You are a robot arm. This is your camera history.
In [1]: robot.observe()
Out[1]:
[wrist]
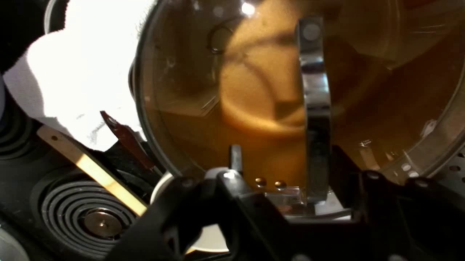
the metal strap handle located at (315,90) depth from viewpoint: 12 cm
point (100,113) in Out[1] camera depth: 28 cm
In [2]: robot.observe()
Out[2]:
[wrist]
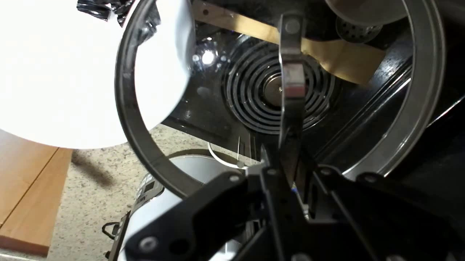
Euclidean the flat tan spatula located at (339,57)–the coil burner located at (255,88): 14 cm
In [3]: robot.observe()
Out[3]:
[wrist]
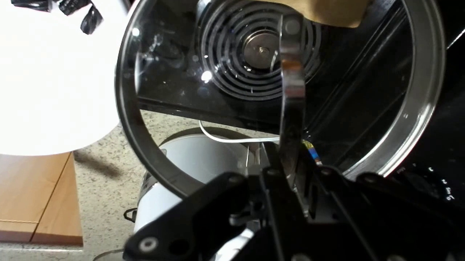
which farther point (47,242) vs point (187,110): point (47,242)
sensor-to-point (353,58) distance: 44 cm
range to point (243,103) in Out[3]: 49 cm
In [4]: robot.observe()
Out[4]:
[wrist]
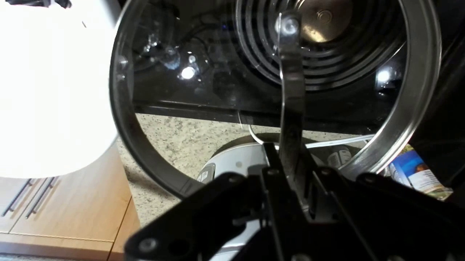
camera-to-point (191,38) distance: 31 cm
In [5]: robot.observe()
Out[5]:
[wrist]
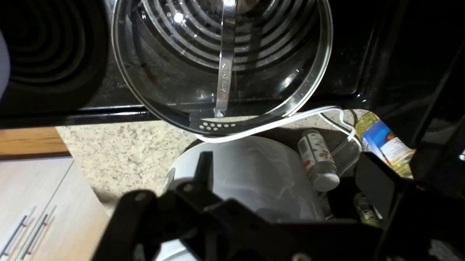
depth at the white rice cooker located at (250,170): 37 cm
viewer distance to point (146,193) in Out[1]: 41 cm
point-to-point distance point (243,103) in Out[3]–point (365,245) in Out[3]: 42 cm
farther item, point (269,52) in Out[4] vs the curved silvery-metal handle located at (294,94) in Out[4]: point (269,52) in Out[4]
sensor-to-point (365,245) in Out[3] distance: 8 cm
